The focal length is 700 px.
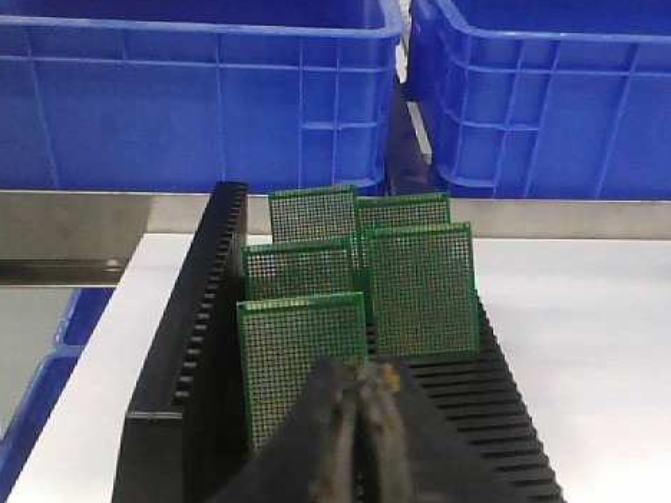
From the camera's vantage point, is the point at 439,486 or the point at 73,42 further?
the point at 73,42

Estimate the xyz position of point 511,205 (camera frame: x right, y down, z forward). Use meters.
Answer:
(0.147, -0.038, 0.587)

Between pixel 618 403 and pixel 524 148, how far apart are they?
0.234 metres

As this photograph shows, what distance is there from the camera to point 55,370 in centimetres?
88.9

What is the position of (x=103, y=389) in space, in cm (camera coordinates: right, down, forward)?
(-13.1, 7.8, 40.6)

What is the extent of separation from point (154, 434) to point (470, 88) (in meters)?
0.389

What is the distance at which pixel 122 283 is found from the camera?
510 millimetres

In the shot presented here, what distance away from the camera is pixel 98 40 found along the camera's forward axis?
19.67 inches

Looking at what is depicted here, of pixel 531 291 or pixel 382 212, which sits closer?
pixel 382 212

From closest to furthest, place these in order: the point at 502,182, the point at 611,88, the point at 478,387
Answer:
the point at 478,387, the point at 611,88, the point at 502,182

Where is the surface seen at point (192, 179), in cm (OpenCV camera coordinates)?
(-11.3, -5.7, 56.3)

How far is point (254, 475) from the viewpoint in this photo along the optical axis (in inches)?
2.98

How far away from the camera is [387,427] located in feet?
0.295

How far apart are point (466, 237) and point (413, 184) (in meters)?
0.220

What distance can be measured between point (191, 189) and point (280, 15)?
0.299 m

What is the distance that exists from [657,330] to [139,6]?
605 millimetres

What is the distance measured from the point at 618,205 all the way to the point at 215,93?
34.2 cm

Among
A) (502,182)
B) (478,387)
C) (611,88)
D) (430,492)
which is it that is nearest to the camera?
(430,492)

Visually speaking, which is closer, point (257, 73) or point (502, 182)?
point (257, 73)

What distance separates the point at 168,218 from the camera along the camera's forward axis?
0.571 m

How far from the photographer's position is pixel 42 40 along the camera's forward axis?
49.2 centimetres

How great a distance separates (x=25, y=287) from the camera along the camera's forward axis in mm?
591

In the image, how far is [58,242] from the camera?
22.68 inches
